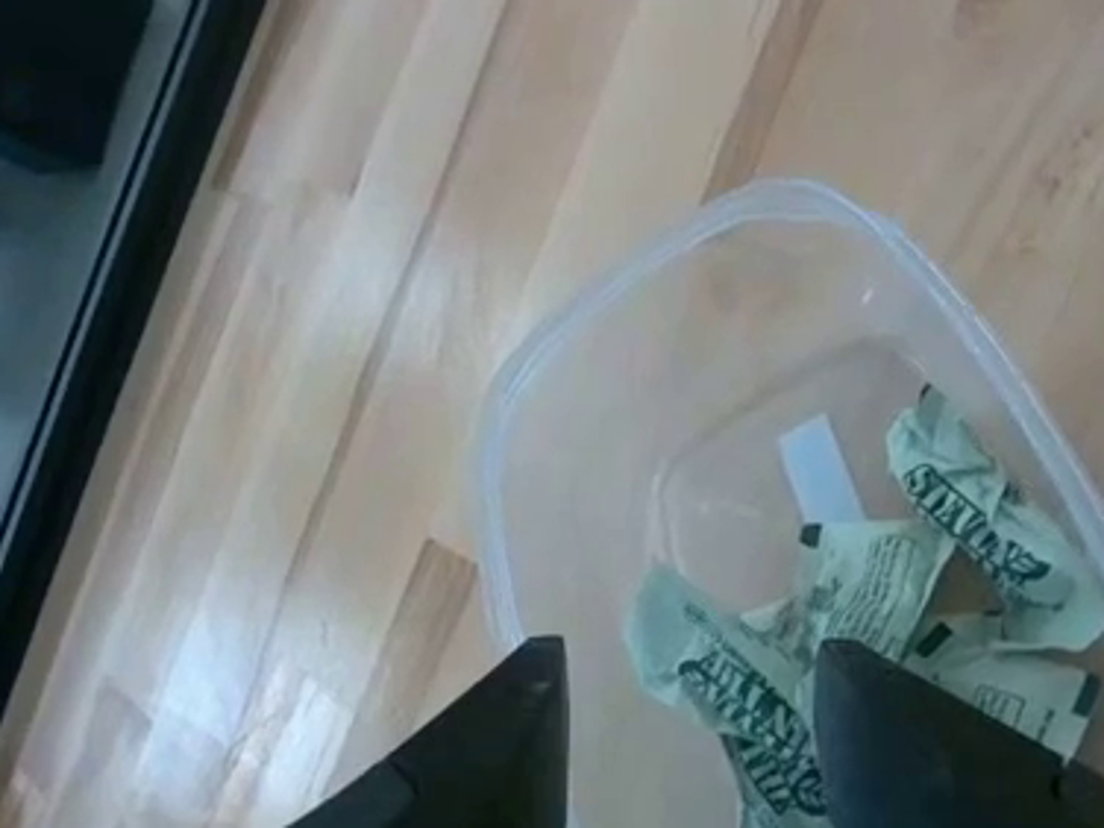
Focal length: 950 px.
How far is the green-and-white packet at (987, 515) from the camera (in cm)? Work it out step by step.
Actual size ≈ 5.1 cm
Opposite edges: (920, 402), (1066, 647)
Apparent size = √((1066 - 920)² + (647 - 402)²) = 285 px
Depth = focal length × actual size / apparent size = 950 × 5.1 / 285 = 17.0 cm
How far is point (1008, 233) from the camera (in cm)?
18.1
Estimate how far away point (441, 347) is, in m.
0.264
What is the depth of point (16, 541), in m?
0.357
